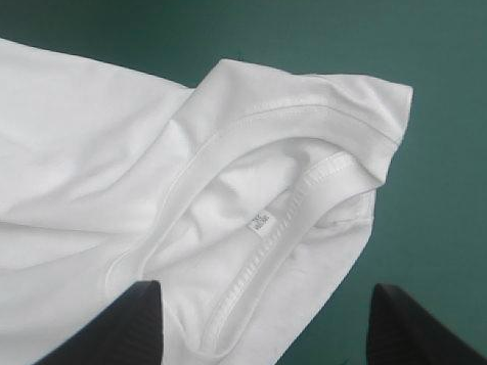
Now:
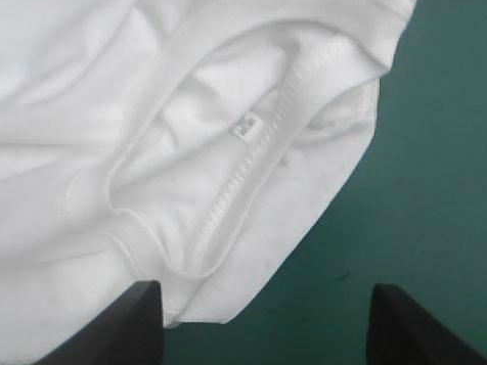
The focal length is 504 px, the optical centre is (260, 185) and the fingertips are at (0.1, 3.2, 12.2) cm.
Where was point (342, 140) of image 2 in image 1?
[343, 238]
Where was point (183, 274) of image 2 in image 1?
[199, 354]
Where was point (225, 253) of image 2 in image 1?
[238, 336]
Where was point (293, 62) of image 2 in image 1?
[302, 172]
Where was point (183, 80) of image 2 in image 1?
[210, 182]
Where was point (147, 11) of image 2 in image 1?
[183, 124]
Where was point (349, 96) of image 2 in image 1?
[350, 202]
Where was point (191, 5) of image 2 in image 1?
[220, 121]
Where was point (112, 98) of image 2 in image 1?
[148, 195]
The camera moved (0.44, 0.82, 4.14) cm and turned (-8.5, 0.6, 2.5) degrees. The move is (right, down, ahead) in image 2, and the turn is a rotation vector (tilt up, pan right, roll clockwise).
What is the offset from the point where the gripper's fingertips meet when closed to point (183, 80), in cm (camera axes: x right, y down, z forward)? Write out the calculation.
Match in image 1: (210, 182)
Lens distortion: small
Corrected for the turn = (210, 182) rotated by (8.5, -0.6, -2.5) degrees = (202, 109)
Parallax in y = 109 - 80 = 29 px
Pixels from centre = 109 - 185 = -76 px
Depth = (focal length × move down - pixels from centre × move ahead) / parallax = (504 × 0.82 - (-76) × 4.14) / 29 = (413.28 - (-314.64)) / 29 = 727.92 / 29 = 25.1 cm
Right of the camera = (x - centre x) × depth / focal length = (183 - 260) × 25.1 / 504 = -3.8 cm
Down from the camera = (y - centre y) × depth / focal length = (80 - 185) × 25.1 / 504 = -5.2 cm
From the fingertips = (right, down, depth) - fingertips = (-3.8, -5.2, 25.1) - (0.1, 3.2, 12.2) = (-3.9, -8.4, 12.9) cm
Would the fingertips close on that exact spot? no
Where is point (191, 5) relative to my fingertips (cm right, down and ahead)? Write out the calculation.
Match in image 1: (220, 121)
Lens distortion: small
Corrected for the turn = (220, 121) rotated by (8.5, -0.6, -2.5) degrees = (209, 45)
Parallax in y = 45 - 5 = 40 px
Pixels from centre = 45 - 185 = -140 px
Depth = (focal length × move down - pixels from centre × move ahead) / parallax = (504 × 0.82 - (-140) × 4.14) / 40 = (413.28 - (-579.6)) / 40 = 992.88 / 40 = 24.8 cm
Right of the camera = (x - centre x) × depth / focal length = (191 - 260) × 24.8 / 504 = -3.4 cm
Down from the camera = (y - centre y) × depth / focal length = (5 - 185) × 24.8 / 504 = -8.9 cm
From the fingertips = (right, down, depth) - fingertips = (-3.4, -8.9, 24.8) - (0.1, 3.2, 12.2) = (-3.5, -12.1, 12.6) cm
Would the fingertips close on that exact spot? no
